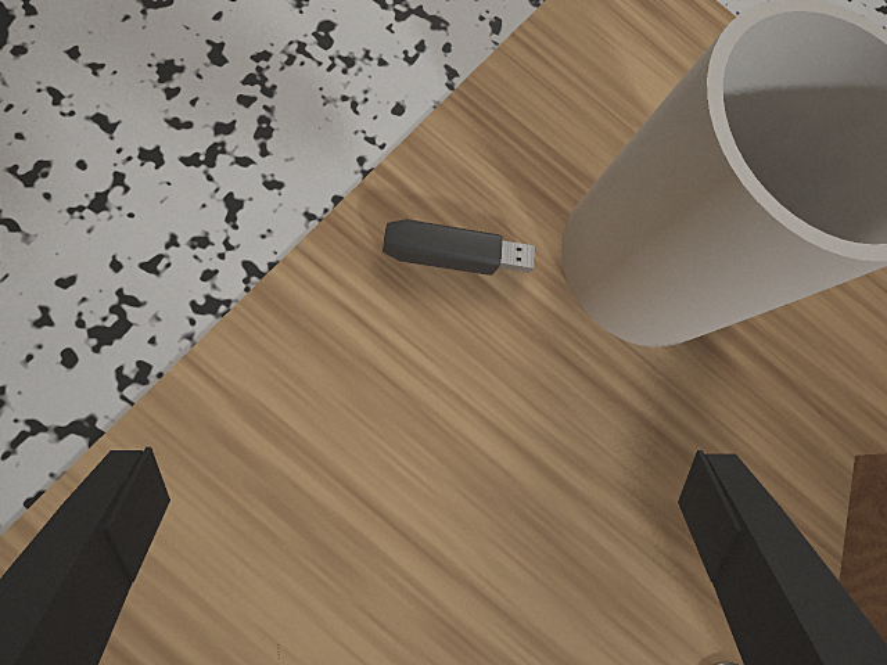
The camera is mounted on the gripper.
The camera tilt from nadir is 19 deg.
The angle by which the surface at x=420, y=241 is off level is 2 deg.
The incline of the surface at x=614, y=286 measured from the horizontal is 89 deg.
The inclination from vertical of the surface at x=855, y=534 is 0 deg.
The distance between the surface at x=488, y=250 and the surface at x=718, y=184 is 77 millimetres.
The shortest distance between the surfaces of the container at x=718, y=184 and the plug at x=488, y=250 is 13 millimetres.
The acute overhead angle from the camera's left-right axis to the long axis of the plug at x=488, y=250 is 5 deg.
